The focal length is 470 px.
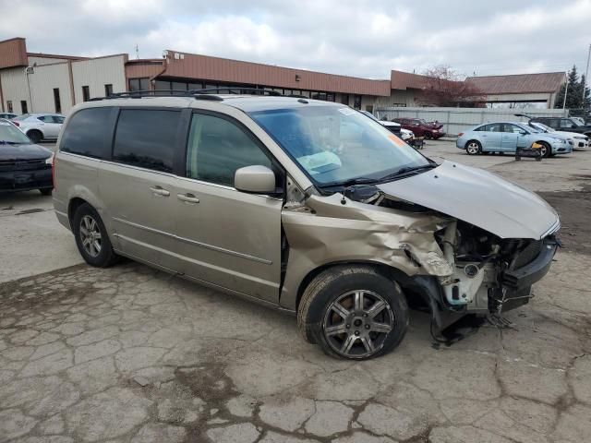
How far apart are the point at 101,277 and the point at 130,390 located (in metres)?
2.27

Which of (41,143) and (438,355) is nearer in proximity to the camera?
(438,355)

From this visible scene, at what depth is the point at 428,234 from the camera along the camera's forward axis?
3033mm

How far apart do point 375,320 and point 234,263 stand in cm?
117

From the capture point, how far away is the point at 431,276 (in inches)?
122

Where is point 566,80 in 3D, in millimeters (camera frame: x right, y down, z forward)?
(33956, -17643, 58781)

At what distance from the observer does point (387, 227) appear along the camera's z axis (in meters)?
2.99

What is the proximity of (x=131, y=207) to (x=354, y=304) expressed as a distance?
2.39 metres

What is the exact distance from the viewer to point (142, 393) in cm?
297

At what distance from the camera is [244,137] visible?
11.8 ft

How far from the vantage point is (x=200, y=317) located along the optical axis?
13.1 ft

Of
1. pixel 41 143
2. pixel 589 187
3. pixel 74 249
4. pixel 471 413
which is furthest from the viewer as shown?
pixel 41 143

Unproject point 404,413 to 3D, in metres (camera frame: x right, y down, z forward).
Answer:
(0.64, 1.12, 2.75)

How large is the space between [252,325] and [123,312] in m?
1.19

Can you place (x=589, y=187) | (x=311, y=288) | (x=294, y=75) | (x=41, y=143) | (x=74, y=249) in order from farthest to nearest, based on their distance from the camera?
(x=294, y=75), (x=41, y=143), (x=589, y=187), (x=74, y=249), (x=311, y=288)

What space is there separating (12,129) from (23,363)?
7.90 metres

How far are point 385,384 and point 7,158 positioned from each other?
805 cm

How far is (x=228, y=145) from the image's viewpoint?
370 cm

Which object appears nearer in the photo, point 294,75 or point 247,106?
point 247,106

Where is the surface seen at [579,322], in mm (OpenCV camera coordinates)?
(2342, 834, 3869)

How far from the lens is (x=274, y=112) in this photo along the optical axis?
378cm

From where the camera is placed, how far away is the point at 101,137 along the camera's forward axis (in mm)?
4805

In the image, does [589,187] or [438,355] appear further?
[589,187]
